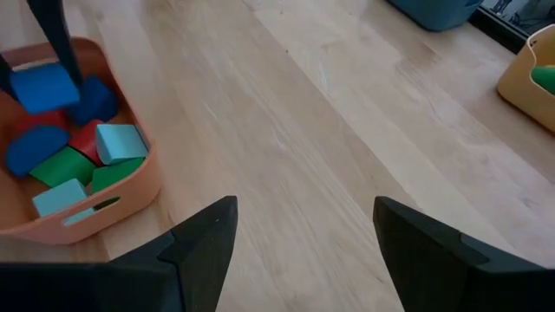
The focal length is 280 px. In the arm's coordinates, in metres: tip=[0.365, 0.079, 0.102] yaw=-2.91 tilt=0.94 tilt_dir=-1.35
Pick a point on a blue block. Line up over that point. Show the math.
Blue block: pixel (45, 89)
Spot straight below the gripper: (292, 268)
Offset right in the picture: about -0.163 m
Offset up in the picture: about 0.091 m
Picture right, in the arm's axes = (cos(yaw), sin(yaw)) = (cos(-2.91), sin(-2.91)) = (-0.973, -0.230)
Picture up, in the arm's axes = (-sin(yaw), cos(yaw)) = (0.230, -0.973)
Move = offset right * picture right + offset up * picture up = -0.163 * (-0.973, -0.230) + 0.091 * (0.230, -0.973) = (0.180, -0.051) m
Target = tip + move = (0.365, 0.079) + (0.180, -0.051) = (0.545, 0.028) m
Distance to move = sqrt(0.180^2 + (-0.051)^2) = 0.187 m
Already lined up (within 0.02 m)? 0.187 >= 0.02, so no
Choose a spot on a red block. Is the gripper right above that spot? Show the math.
Red block: pixel (55, 120)
Spot straight below the gripper: (292, 268)
Offset right in the picture: about -0.189 m
Offset up in the picture: about 0.100 m
Picture right, in the arm's axes = (cos(yaw), sin(yaw)) = (cos(-2.91), sin(-2.91)) = (-0.973, -0.230)
Picture up, in the arm's axes = (-sin(yaw), cos(yaw)) = (0.230, -0.973)
Move = offset right * picture right + offset up * picture up = -0.189 * (-0.973, -0.230) + 0.100 * (0.230, -0.973) = (0.207, -0.054) m
Target = tip + move = (0.365, 0.079) + (0.207, -0.054) = (0.572, 0.025) m
Distance to move = sqrt(0.207^2 + (-0.054)^2) = 0.214 m
Lined up (within 0.02 m)? 0.214 >= 0.02, so no
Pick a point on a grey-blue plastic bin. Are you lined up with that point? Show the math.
Grey-blue plastic bin: pixel (438, 14)
Spot straight below the gripper: (292, 268)
Offset right in the picture: about 0.201 m
Offset up in the picture: about 0.320 m
Picture right, in the arm's axes = (cos(yaw), sin(yaw)) = (cos(-2.91), sin(-2.91)) = (-0.973, -0.230)
Picture up, in the arm's axes = (-sin(yaw), cos(yaw)) = (0.230, -0.973)
Move = offset right * picture right + offset up * picture up = 0.201 * (-0.973, -0.230) + 0.320 * (0.230, -0.973) = (-0.122, -0.358) m
Target = tip + move = (0.365, 0.079) + (-0.122, -0.358) = (0.243, -0.279) m
Distance to move = sqrt((-0.122)^2 + (-0.358)^2) = 0.378 m
Lined up (within 0.02 m)? 0.378 >= 0.02, so no
